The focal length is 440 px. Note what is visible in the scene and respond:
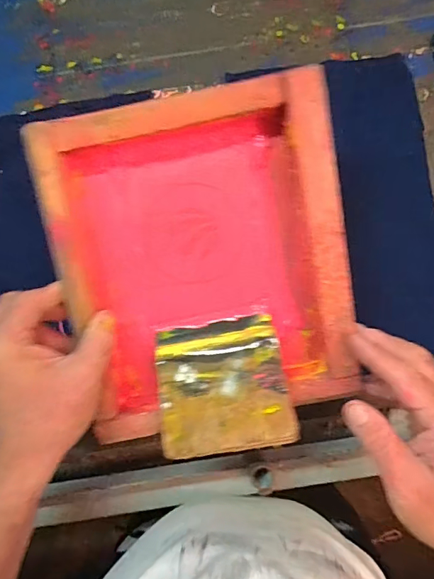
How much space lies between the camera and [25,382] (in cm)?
30.2

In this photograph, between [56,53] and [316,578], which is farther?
[56,53]

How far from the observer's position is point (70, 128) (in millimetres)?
331

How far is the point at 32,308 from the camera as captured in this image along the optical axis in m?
0.329

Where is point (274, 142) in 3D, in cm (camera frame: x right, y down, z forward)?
(4.8, -12.2, 36.2)

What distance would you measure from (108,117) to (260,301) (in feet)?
0.644

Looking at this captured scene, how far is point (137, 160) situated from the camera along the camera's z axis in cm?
36.7

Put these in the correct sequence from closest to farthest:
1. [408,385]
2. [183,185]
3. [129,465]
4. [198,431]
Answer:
[408,385] < [198,431] < [183,185] < [129,465]

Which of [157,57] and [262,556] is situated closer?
[262,556]

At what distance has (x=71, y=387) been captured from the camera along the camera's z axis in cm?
31.4

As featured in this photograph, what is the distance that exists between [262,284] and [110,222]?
143 millimetres

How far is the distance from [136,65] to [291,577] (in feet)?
1.725

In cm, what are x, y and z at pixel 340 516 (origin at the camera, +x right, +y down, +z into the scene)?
(16.6, 30.7, 58.9)

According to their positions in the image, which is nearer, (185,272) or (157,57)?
(185,272)

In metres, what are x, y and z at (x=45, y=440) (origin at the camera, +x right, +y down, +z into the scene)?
(-0.121, 0.107, 0.308)

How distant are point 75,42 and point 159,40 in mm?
100

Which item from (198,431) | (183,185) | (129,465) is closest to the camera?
(198,431)

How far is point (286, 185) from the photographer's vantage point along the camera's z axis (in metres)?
0.371

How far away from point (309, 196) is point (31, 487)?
0.293 metres

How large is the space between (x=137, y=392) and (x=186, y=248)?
141 millimetres

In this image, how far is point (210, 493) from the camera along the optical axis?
42.4cm

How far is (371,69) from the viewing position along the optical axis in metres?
0.501

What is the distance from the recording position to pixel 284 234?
380 mm
